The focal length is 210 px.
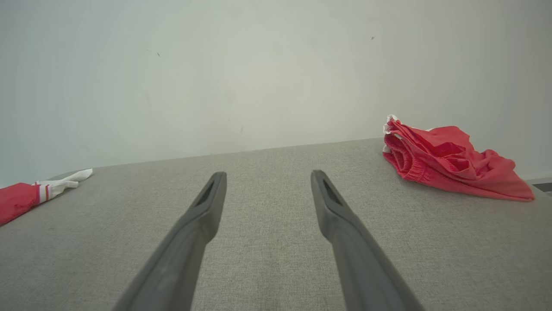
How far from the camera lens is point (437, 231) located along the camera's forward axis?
0.229m

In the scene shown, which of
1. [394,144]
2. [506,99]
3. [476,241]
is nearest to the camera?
[476,241]

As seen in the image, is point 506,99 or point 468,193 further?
point 506,99

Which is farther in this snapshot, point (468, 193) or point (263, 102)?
point (263, 102)

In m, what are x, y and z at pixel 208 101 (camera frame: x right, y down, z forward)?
(-0.203, -0.212, 0.635)

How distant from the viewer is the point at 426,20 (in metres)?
0.505

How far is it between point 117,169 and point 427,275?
0.622 metres

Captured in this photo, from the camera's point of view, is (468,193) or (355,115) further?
(355,115)

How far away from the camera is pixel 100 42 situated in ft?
1.902

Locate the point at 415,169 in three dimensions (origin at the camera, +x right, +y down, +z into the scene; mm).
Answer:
(184, -4, 277)

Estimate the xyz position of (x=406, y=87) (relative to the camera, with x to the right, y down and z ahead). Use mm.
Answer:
(361, -235, 578)

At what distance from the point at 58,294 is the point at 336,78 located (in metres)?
0.675

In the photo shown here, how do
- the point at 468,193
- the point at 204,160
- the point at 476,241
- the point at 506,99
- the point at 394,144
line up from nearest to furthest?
the point at 476,241
the point at 468,193
the point at 394,144
the point at 204,160
the point at 506,99

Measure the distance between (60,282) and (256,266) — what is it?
9.40 inches

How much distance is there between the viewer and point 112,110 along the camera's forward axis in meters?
0.669

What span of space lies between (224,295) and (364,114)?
0.594m

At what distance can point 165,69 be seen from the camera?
602 mm

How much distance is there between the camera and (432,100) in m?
0.588

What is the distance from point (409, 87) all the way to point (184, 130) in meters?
0.683

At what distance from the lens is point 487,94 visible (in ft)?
1.859

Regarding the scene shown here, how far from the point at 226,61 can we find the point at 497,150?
865 millimetres

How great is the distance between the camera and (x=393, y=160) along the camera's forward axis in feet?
1.141

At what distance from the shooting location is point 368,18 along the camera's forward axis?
51.3 centimetres
